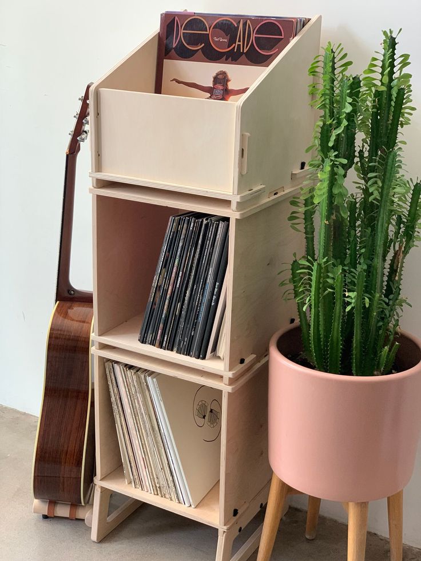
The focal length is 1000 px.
Give your best guess for how wide the bottom wooden crate near <233, 462> is. I need it in centimetres. 41
Before the grasp: does the top wooden crate near <205, 127> fit within a 27 cm grip aperture? no
Of the middle wooden crate near <140, 261> and the handle cutout in plywood, which sits deeper in the scene? middle wooden crate
Could you tell me the width of the middle wooden crate near <140, 261>? I need it in centimetres. 39
What's the camera's distance to the acoustic guitar? I need it in centimetres. 254
